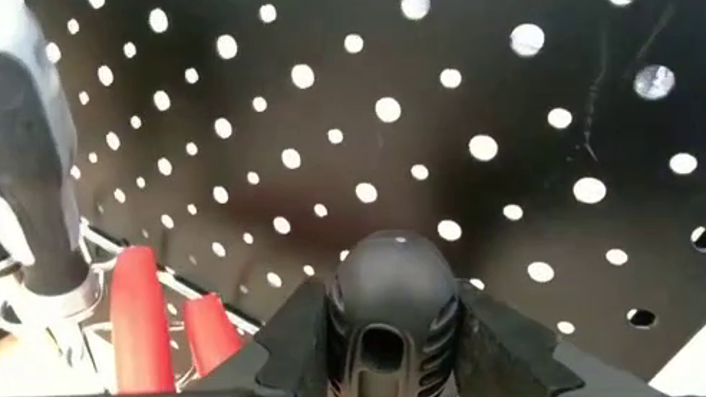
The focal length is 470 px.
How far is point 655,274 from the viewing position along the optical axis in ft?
0.335

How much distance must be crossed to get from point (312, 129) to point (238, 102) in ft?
0.082

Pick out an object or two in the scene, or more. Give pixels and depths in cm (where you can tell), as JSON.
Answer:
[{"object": "grey-and-black handle", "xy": [9, 149]}, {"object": "peg board", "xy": [490, 121], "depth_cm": 10.8}, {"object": "black handle", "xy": [383, 350], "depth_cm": 8.9}]

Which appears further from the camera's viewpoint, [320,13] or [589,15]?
[320,13]

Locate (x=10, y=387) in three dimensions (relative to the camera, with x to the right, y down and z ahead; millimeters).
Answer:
(-185, 102, 243)

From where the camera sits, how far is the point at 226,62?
5.27 inches

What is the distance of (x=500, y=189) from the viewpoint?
11.4 cm

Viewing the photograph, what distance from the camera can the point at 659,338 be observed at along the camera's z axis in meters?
0.105

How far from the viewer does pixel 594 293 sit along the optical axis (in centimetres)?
10.9

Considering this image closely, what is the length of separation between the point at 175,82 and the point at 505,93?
0.099 metres

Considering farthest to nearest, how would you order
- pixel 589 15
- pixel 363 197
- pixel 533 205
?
pixel 363 197, pixel 533 205, pixel 589 15

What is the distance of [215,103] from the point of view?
142 mm

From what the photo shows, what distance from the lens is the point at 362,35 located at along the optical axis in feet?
0.371

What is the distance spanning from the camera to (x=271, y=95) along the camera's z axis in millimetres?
132

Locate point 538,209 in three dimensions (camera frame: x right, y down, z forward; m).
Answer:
(0.045, 0.003, 0.112)

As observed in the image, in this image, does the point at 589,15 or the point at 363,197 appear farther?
the point at 363,197

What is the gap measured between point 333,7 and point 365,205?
0.173ft
